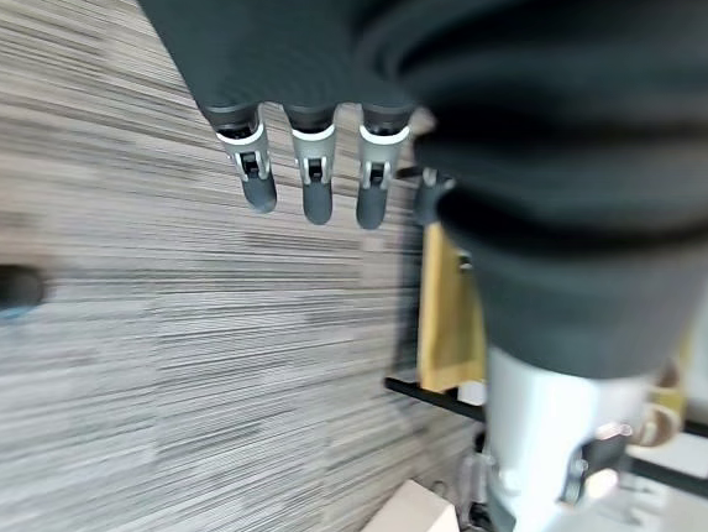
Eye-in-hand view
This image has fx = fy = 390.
Operator: depth of the spot at (398, 255) relative to the spot at (151, 354), how much more
Robot: About 34.9 cm
Operator: What's the distance to the spot at (140, 500) from the camera position?
Robot: About 60.7 cm
Operator: If you stretched a string from the spot at (151, 354) straight to the spot at (393, 368), how long would it be?
Robot: About 56.1 cm
Operator: Camera-to-spot at (697, 424) range?
Robot: About 64.5 cm
Operator: How far from the camera would you say the spot at (393, 368) is?
Robot: About 96.7 cm
